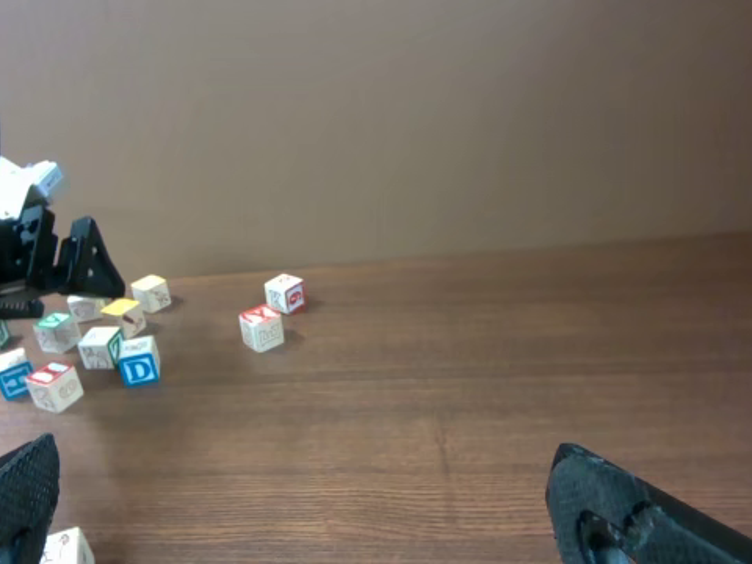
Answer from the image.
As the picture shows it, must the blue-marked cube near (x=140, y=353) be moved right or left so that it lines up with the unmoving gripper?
right
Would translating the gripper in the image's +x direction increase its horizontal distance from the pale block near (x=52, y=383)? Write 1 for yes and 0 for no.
1
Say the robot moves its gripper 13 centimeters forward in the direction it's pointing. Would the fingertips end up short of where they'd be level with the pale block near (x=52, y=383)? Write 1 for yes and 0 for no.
1
